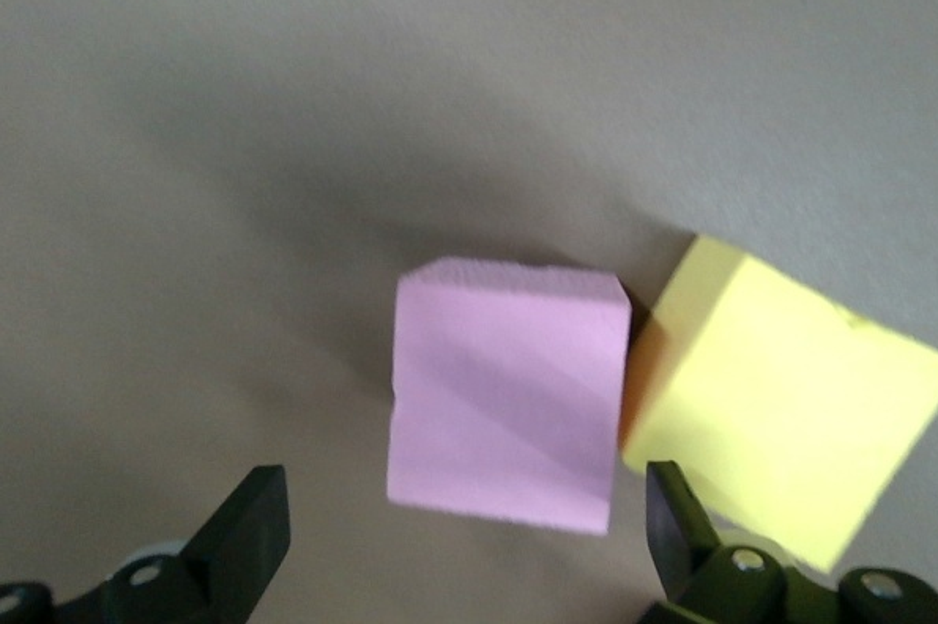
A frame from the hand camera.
Tell me which way, left or right, the TCP should go for the purple block located at (509, 349).

Right

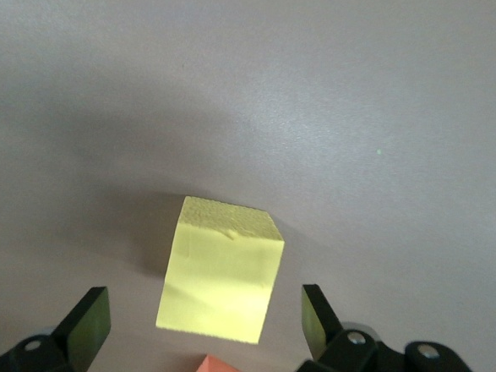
Tell me which way, left or right, the TCP should go for the yellow cube located at (228, 245).

Right

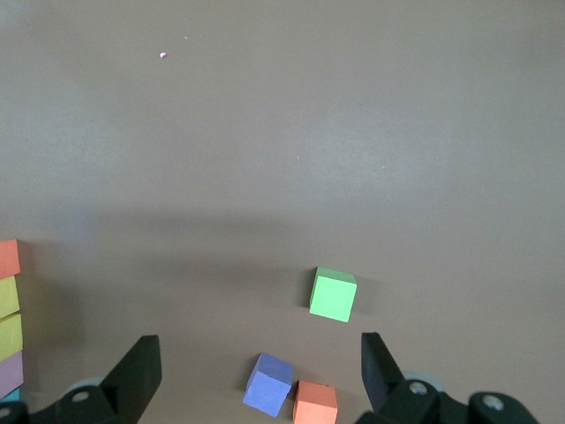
Tell me which way, left or right, the TCP should go for the green cube located at (334, 291).

Right

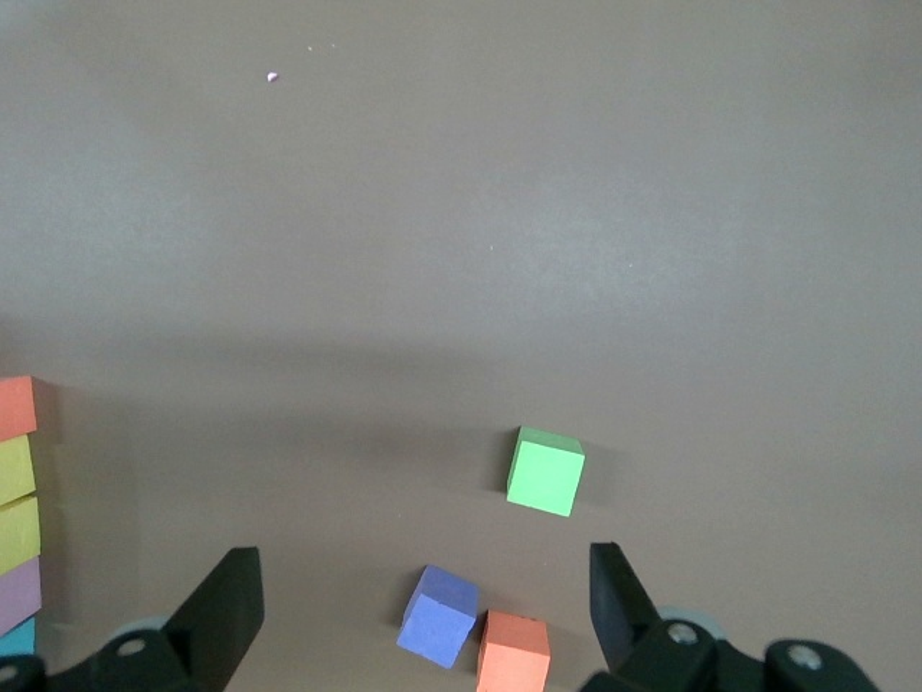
Tell me which way, left or right, the TCP should go for the orange block located at (513, 663).

Right

